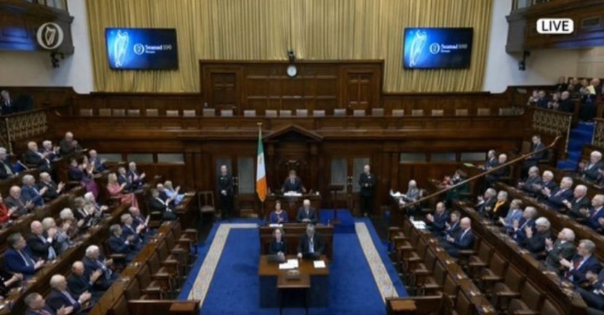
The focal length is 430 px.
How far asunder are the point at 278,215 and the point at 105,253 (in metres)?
3.71

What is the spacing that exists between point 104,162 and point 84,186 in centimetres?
210

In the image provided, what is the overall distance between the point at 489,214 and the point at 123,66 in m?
12.0

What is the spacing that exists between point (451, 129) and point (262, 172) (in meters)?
5.68

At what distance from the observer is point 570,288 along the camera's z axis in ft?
19.5

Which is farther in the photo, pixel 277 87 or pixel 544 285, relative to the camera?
pixel 277 87

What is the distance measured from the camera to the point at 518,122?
1243cm

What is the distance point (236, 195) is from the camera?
1274 centimetres

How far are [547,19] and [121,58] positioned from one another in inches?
495

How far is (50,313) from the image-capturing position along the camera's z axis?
557 cm

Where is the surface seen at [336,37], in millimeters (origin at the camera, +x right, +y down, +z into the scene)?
(1173, -4017, 14414)

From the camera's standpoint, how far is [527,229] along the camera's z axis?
7.70 metres

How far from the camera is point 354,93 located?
47.5 feet

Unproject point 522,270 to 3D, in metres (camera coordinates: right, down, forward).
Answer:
(3.65, 1.87, 7.11)

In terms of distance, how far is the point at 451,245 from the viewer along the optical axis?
28.7 feet

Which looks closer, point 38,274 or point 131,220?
point 38,274

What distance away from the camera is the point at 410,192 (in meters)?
11.0

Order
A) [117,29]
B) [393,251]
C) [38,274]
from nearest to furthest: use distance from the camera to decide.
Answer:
[38,274] → [393,251] → [117,29]

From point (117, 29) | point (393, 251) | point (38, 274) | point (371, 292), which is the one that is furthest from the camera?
point (117, 29)

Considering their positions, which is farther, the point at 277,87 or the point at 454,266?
the point at 277,87

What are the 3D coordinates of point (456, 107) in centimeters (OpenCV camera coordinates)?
(528, -173, 1473)

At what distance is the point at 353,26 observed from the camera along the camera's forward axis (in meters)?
14.4

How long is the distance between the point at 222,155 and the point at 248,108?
2.67m
